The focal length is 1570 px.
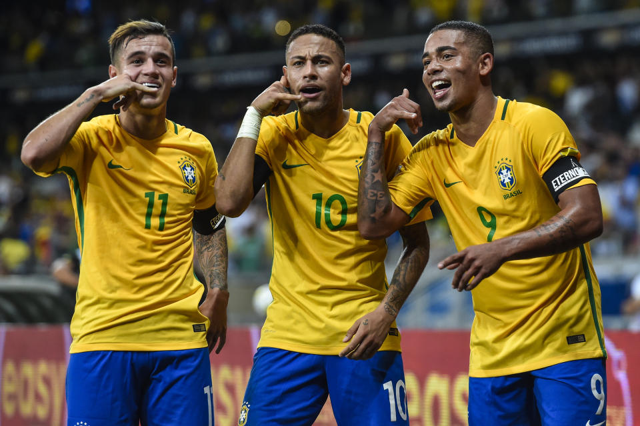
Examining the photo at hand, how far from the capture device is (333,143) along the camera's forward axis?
26.8 ft

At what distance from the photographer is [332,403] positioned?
25.4 feet

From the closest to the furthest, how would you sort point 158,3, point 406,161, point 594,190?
point 594,190 < point 406,161 < point 158,3

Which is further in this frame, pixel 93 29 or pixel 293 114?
pixel 93 29

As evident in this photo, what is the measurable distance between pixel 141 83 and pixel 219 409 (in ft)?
22.1

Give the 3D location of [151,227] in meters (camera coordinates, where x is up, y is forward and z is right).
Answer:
(-0.07, 7.73, -0.83)

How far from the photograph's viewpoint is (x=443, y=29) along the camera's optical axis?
25.6ft

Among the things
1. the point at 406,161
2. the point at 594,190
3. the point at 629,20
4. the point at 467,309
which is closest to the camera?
the point at 594,190

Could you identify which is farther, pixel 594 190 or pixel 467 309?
pixel 467 309

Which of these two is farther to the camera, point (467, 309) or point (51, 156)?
point (467, 309)

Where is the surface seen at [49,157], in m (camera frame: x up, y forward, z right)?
(0.25, 7.11, -1.23)

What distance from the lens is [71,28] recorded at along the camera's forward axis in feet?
167

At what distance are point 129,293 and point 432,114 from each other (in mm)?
27293

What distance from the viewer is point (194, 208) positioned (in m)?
8.25

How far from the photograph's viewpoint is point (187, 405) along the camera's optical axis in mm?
7559

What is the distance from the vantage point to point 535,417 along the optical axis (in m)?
7.32

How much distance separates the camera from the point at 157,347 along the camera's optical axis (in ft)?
24.8

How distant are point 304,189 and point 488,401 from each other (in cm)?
150

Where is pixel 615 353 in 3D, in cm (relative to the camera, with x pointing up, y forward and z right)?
(-94, 1049, 197)

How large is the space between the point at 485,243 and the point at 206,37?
38.1 m

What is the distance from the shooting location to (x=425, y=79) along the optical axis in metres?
7.80

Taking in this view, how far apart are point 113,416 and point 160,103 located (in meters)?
1.61

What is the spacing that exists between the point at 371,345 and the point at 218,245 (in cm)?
164
